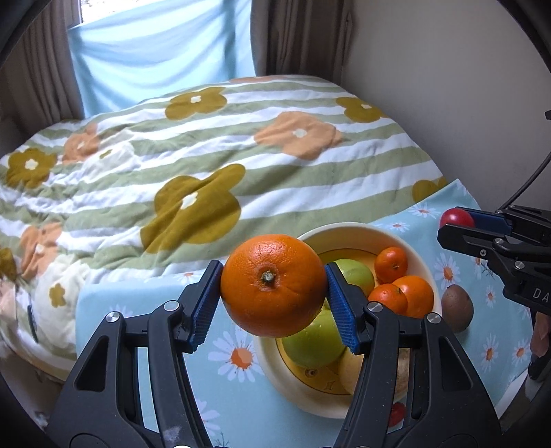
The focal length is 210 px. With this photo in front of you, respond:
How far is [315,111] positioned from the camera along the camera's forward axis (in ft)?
2.535

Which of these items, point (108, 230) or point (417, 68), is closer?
point (108, 230)

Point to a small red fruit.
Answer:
[396,414]

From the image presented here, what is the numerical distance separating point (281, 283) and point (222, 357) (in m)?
0.144

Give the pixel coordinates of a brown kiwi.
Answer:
(456, 307)

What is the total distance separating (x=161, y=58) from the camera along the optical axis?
0.860m

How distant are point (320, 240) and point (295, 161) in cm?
38.8

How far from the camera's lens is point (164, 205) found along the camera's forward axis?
1.616ft

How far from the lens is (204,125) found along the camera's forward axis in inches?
26.58

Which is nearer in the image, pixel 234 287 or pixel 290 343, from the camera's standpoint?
pixel 234 287

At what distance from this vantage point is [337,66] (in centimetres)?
105.8

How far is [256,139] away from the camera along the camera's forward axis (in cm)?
64.6

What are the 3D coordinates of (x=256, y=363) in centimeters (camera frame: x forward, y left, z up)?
(16.4, 1.7, -14.6)

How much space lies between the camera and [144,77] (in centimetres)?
89.5

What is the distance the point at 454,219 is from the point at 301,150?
1.717 feet

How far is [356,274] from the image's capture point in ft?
0.546

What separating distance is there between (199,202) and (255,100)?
0.538 m

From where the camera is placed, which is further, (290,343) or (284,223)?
(284,223)

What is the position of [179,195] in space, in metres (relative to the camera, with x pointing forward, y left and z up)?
(0.500, 0.239, 0.038)

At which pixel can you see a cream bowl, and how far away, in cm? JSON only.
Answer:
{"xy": [344, 229], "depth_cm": 21.8}
